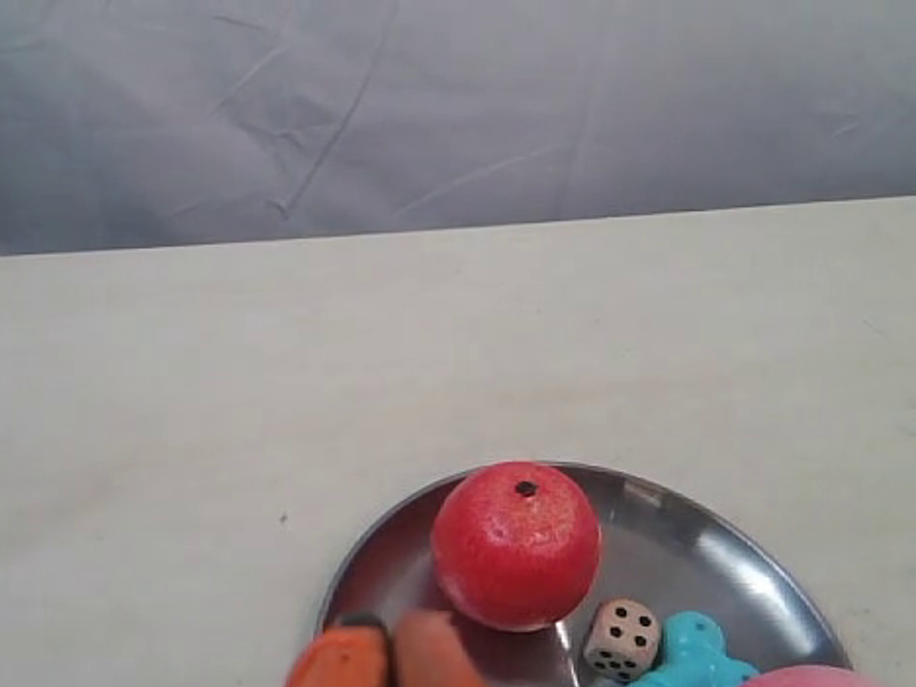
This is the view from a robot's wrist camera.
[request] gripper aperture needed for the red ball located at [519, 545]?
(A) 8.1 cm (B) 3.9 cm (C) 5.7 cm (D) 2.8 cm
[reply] A
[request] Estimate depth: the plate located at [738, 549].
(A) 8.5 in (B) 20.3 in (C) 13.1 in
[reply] B
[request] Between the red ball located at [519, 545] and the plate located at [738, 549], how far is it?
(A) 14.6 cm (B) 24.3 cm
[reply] A
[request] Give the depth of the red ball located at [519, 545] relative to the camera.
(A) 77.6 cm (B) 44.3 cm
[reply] B
